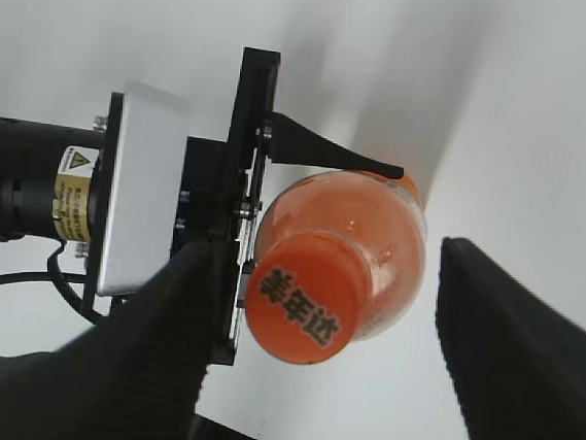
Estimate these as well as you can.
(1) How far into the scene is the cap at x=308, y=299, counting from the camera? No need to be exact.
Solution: around 12 cm
